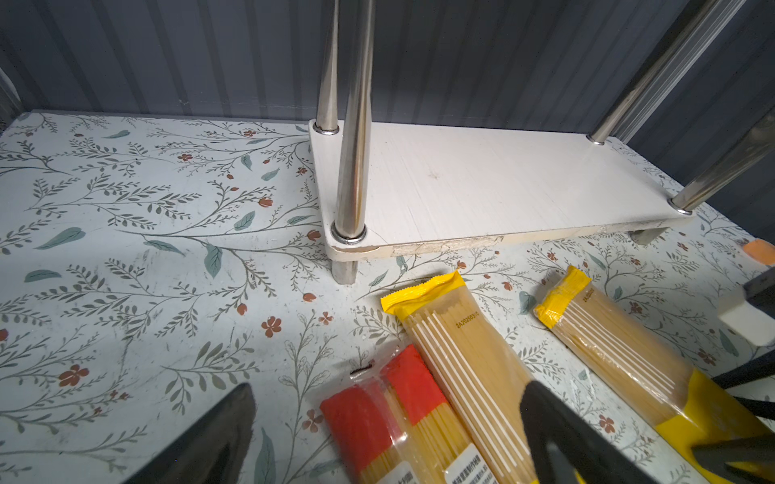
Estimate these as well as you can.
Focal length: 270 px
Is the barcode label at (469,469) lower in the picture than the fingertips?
yes

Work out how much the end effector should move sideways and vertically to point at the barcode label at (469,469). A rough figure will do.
right: 54 mm and down: 114 mm

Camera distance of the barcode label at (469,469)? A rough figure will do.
about 175 mm

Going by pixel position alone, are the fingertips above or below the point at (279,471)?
above

